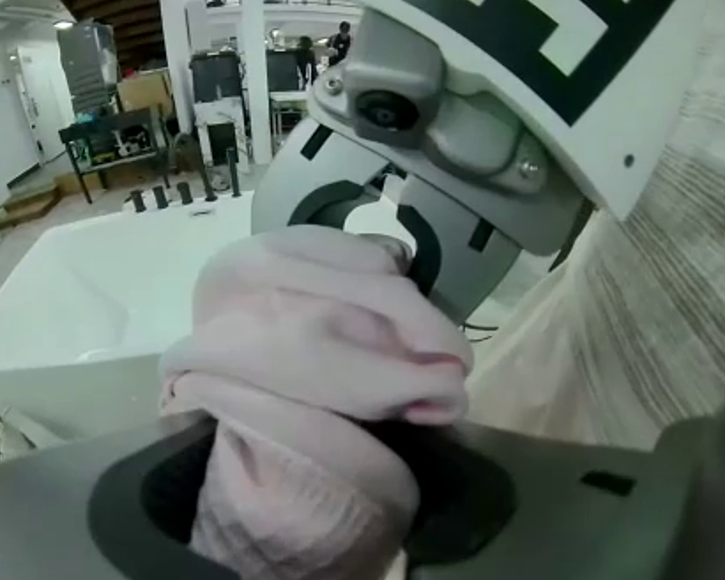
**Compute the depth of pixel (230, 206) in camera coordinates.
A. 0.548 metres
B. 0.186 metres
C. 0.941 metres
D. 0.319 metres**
C

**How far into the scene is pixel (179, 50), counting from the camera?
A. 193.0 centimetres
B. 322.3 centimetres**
A

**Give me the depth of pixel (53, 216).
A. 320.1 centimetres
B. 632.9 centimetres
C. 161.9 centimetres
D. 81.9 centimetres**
C

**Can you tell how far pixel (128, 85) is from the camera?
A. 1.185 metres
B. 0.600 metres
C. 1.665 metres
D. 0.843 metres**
C

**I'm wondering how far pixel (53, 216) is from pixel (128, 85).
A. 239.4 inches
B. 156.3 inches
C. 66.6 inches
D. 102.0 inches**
C

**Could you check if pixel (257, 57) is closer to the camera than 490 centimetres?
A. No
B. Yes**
B

